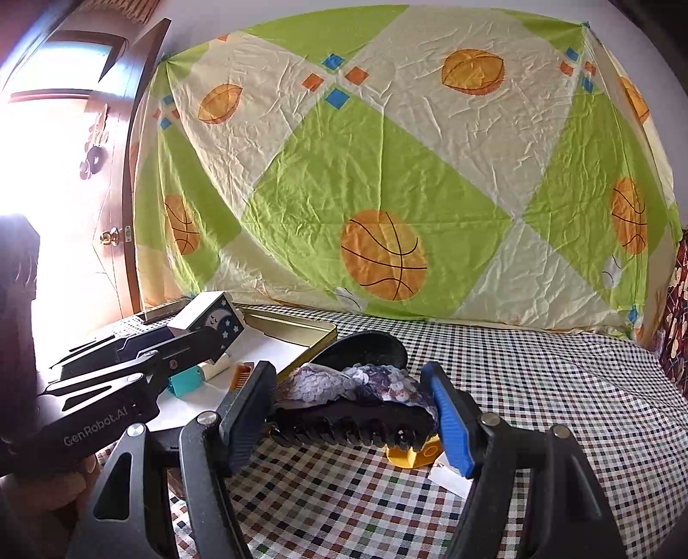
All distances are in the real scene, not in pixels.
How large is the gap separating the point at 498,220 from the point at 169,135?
0.833m

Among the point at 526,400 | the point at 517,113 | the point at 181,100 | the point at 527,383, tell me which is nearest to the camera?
the point at 526,400

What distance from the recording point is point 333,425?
0.298 ft

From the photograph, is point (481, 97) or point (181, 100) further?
point (181, 100)

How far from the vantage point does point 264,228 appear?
514mm

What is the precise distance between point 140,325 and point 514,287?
0.757 meters

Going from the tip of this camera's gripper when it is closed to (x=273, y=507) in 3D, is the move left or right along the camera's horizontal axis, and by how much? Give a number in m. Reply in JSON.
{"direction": "left", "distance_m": 0.054}

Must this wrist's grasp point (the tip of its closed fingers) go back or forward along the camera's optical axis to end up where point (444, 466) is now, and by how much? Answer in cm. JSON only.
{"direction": "forward", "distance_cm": 2.4}

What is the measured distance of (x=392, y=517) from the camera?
13.6cm

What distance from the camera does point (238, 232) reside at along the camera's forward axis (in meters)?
0.554

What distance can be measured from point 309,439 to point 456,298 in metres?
0.408

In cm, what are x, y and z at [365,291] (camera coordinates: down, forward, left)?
(-0.8, 48.5, -3.3)

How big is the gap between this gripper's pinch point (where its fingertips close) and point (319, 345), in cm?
18.3

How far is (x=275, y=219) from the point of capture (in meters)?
0.498

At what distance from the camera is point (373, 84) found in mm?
375

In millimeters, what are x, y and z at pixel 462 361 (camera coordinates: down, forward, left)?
(95, 348, -166)

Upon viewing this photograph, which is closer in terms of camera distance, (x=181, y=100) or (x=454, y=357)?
(x=454, y=357)

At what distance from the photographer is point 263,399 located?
0.308 feet

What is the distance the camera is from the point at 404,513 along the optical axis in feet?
0.452

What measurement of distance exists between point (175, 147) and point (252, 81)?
0.922 ft

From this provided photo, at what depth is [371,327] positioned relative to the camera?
47.2 cm

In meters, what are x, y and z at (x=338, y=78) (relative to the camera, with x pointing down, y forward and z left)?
(-0.425, 0.386, 0.017)

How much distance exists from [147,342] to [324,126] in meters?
0.459

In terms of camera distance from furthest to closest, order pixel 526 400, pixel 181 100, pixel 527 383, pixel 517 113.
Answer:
pixel 181 100 → pixel 517 113 → pixel 527 383 → pixel 526 400

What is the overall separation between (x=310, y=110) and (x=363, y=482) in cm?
57.0

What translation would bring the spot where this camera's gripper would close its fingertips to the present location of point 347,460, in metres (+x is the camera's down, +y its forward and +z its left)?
(0.103, 0.064, 0.001)
